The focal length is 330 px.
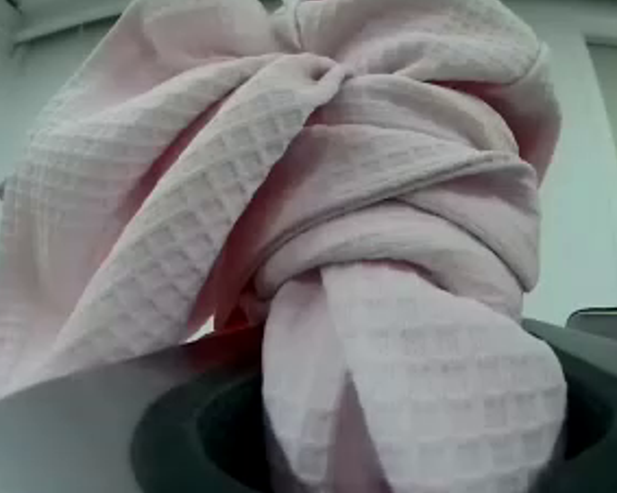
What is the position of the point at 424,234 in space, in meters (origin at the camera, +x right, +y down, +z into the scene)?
(0.030, -0.002, 0.084)

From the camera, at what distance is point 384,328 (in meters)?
0.078

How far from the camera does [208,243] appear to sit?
0.097 meters

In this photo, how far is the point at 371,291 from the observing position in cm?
8.3

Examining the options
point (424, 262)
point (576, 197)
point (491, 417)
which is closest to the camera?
point (491, 417)

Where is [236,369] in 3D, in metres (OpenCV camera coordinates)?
(-0.019, 0.031, 0.087)

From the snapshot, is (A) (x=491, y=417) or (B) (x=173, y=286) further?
(B) (x=173, y=286)

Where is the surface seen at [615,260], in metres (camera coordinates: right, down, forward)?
(1.237, 0.138, 1.010)

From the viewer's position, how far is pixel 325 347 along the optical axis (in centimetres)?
8.4

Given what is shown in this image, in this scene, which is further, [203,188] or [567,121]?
[567,121]

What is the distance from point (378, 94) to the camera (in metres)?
0.091

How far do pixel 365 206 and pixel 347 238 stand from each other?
11mm

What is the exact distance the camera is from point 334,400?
78 mm

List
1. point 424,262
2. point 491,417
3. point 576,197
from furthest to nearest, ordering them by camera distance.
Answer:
point 576,197
point 424,262
point 491,417

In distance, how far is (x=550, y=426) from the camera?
0.061 metres

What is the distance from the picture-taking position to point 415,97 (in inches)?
3.47

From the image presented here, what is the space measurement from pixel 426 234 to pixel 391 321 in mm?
25

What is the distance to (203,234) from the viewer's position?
9.6 cm

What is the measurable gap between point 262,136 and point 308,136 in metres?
0.014

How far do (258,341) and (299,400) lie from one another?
0.025 metres

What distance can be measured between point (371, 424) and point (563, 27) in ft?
6.572

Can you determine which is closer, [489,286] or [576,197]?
[489,286]

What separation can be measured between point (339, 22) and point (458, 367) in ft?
0.363
